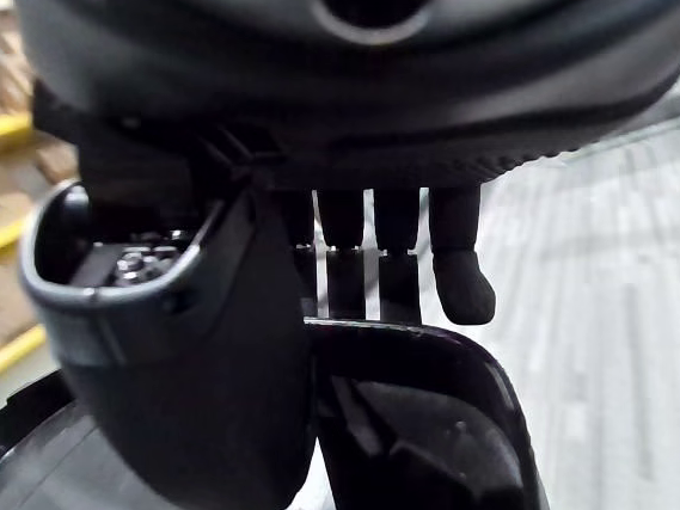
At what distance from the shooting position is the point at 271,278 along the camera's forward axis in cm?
6.4

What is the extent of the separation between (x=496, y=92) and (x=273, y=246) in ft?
0.137

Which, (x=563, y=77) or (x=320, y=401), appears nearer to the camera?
(x=563, y=77)

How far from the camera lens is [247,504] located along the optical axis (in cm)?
7.0

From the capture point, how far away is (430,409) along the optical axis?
8.8cm

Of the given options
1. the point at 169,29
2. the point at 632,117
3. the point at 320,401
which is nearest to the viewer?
the point at 169,29

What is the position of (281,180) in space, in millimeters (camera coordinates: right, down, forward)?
(-12, -15, 77)

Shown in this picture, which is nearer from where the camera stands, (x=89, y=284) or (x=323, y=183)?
(x=89, y=284)

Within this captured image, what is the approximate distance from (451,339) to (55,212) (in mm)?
85

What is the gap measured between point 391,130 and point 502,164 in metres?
0.030

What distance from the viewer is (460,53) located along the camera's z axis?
46 mm

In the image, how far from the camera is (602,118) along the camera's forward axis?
2.34 inches

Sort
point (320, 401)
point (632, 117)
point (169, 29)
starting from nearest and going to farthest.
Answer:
1. point (169, 29)
2. point (632, 117)
3. point (320, 401)

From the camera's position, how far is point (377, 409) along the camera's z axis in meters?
0.087

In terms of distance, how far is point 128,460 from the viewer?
62 mm

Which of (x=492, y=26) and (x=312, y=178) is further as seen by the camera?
(x=312, y=178)

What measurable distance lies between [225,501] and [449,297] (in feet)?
0.274

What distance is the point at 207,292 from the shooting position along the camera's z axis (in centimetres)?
5.2

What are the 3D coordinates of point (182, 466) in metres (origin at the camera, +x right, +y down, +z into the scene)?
(-0.027, 0.037, 0.062)

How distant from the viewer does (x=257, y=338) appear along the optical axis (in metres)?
0.062

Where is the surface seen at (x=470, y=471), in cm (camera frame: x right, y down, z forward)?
(2.9, 4.8, 7.9)

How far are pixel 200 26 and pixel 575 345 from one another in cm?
102.3

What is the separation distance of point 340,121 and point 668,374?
1.001 metres
